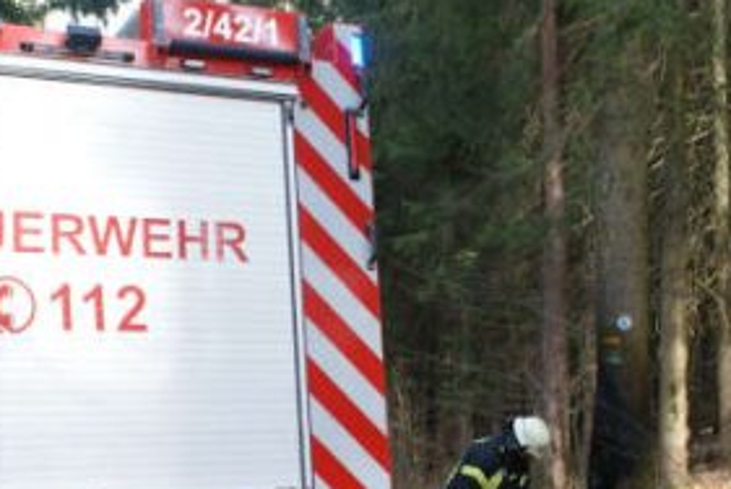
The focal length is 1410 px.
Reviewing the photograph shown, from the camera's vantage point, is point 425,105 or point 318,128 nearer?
point 318,128

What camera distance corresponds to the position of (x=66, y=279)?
616 cm

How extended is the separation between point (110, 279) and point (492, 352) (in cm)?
1607

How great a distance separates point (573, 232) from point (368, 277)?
837 centimetres

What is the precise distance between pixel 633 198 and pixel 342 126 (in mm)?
3300

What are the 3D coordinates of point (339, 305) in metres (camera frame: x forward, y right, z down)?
(6.74, -0.12, 0.29)

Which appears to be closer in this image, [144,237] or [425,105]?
[144,237]

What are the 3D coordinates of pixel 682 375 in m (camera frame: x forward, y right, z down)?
(14.94, 3.42, 1.41)

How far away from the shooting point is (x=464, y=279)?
18742 mm

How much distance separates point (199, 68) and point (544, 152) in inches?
236

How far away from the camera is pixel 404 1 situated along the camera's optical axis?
1135 cm

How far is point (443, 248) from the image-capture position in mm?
17550

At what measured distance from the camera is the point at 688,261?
49.5 ft

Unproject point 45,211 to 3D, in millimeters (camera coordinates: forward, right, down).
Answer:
(6165, -1368, -135)

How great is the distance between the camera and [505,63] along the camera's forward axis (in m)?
13.0

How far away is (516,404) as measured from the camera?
71.6ft

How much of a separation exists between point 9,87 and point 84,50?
0.37 metres

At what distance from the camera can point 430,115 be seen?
16436mm

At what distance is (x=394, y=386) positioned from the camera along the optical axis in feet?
55.9

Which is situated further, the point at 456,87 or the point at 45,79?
the point at 456,87

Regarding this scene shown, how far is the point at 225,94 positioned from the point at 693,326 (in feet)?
39.6
